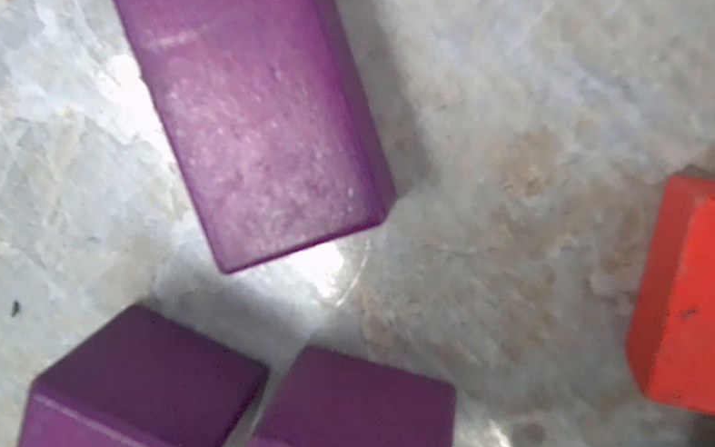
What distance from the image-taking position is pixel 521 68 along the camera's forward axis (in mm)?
89

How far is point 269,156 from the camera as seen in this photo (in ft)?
0.281

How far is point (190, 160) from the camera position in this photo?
0.287 ft

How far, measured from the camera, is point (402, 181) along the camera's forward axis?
9.8 centimetres

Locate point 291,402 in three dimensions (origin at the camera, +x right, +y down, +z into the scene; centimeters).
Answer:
(-1.0, 2.5, 9.3)

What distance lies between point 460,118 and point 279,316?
0.045 m

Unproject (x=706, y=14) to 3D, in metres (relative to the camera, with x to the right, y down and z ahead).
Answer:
(0.048, -0.027, 0.082)

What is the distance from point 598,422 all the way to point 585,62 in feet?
0.184

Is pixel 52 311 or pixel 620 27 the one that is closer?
pixel 620 27

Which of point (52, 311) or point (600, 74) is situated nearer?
point (600, 74)

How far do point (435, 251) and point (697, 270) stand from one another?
0.038 meters

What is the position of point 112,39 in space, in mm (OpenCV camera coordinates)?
(-40, -28, 103)

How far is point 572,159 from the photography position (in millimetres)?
91

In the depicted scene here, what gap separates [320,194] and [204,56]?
23 mm

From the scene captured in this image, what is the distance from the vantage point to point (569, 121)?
90 mm

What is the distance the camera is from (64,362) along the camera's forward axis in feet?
0.323

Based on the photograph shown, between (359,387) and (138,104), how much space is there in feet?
0.188

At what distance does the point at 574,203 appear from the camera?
9.3 cm

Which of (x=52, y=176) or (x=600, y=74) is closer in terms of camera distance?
(x=600, y=74)

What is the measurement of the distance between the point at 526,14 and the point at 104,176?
7.5 centimetres

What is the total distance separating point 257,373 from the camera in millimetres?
110
